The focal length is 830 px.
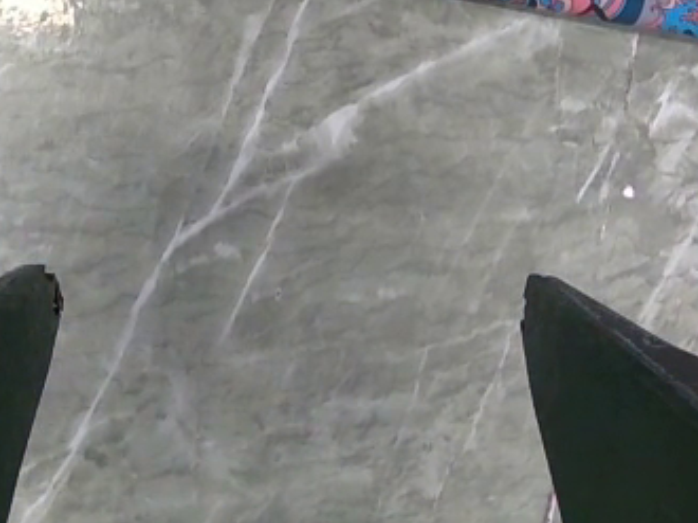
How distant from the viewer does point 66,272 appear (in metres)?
0.26

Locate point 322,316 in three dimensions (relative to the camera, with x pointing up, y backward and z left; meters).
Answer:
(-0.018, -0.290, 0.009)

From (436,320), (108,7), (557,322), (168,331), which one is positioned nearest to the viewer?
(557,322)

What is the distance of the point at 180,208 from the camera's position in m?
0.27

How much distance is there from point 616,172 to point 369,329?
0.11 meters

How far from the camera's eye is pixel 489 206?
303 mm

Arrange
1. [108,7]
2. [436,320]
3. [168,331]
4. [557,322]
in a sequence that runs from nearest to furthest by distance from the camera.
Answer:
[557,322], [108,7], [168,331], [436,320]

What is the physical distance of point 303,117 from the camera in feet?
0.90

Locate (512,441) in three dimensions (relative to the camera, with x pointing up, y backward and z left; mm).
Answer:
(-68, -326, -63)

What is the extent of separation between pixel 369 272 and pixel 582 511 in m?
0.18

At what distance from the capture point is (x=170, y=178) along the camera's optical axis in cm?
26.3

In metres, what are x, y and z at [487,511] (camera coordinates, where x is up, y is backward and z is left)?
(-0.095, -0.329, -0.053)

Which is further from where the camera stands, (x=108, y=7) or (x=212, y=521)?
(x=212, y=521)

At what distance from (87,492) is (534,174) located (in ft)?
0.62

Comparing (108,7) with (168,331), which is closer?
(108,7)

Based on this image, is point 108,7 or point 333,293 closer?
point 108,7

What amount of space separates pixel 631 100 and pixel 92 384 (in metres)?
0.22

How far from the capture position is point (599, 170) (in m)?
0.32

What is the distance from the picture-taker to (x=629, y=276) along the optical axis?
0.33 meters

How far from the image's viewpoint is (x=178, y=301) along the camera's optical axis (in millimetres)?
272

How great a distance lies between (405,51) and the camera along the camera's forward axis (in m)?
0.28

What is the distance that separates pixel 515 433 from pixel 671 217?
0.345 feet

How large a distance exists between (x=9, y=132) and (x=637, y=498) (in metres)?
0.21
